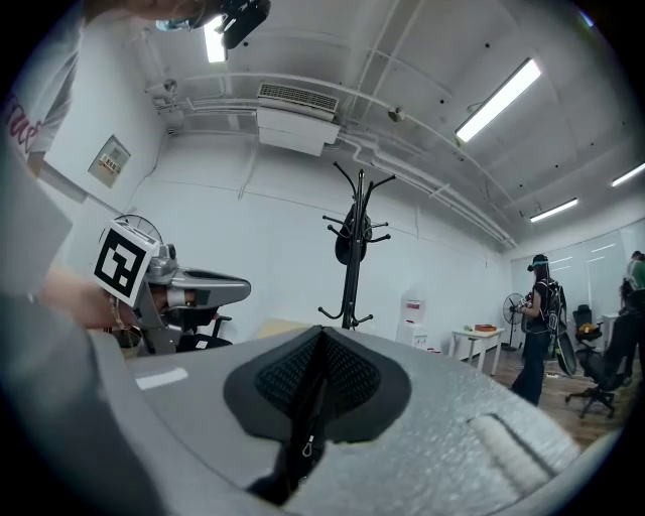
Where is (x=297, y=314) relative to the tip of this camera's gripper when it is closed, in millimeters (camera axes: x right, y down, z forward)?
(-254, 611, 1414)

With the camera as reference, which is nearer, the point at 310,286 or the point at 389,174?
the point at 310,286

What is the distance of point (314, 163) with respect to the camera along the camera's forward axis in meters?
1.965

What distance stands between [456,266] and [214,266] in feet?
11.431

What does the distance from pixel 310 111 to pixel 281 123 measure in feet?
1.177

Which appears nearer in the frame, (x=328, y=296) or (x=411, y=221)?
(x=328, y=296)

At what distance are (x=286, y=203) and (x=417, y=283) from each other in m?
1.996

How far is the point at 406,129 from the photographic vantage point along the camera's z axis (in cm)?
175.1

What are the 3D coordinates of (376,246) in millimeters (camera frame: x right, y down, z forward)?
(684, -71, 1870)

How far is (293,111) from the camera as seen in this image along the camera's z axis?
128.7 centimetres

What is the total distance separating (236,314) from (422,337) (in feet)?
6.779

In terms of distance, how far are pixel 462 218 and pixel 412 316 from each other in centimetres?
239.9

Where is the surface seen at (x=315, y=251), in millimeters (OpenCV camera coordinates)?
(-76, -6, 1713)

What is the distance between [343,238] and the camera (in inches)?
25.91

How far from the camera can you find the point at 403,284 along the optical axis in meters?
1.823

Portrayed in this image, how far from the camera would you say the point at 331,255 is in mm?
1739

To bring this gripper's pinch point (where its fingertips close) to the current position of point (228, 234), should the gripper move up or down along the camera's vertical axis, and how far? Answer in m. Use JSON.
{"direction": "up", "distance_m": 0.251}

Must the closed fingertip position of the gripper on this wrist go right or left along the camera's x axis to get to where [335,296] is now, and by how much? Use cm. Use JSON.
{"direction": "right", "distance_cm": 14.5}

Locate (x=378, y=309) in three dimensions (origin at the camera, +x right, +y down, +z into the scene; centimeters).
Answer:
(66.6, 69.3, 169.1)

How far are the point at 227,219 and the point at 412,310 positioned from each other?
2.440 metres

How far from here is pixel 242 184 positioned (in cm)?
168.7

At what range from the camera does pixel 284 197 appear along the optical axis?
177.4 cm

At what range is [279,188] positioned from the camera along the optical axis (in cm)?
178.2

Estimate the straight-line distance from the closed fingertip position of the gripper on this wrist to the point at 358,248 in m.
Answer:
0.501

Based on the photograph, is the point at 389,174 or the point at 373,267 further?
the point at 389,174
